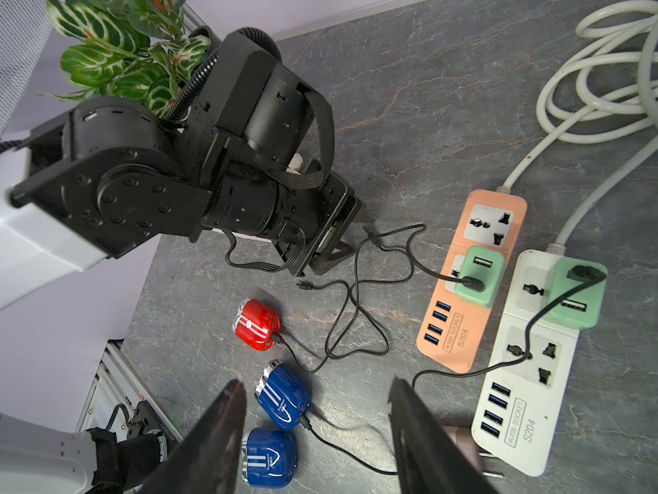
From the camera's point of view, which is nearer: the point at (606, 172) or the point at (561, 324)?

The point at (561, 324)

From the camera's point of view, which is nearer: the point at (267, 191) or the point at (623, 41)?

The point at (267, 191)

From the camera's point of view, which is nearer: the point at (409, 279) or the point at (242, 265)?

The point at (409, 279)

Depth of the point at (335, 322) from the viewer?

0.353 m

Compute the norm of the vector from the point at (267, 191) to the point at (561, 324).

0.238 m

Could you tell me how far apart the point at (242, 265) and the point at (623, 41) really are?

0.497 m

